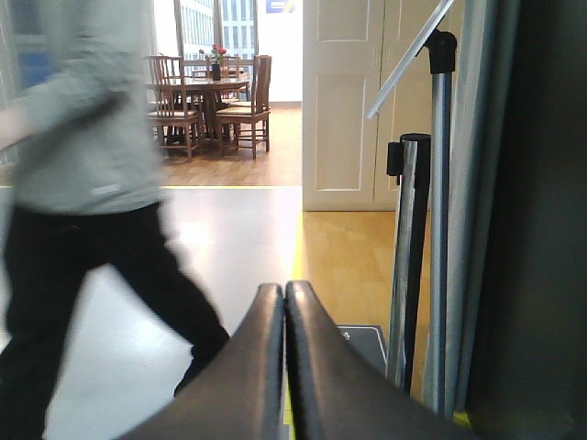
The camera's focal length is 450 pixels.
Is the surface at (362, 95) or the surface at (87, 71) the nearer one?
the surface at (87, 71)

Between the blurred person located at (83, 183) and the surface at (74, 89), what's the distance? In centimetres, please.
~17.5 centimeters

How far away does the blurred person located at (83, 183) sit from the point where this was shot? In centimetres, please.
~83.7 centimeters

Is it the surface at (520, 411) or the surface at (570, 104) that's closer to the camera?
the surface at (570, 104)

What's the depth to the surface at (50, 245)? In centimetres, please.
~89.0 centimeters

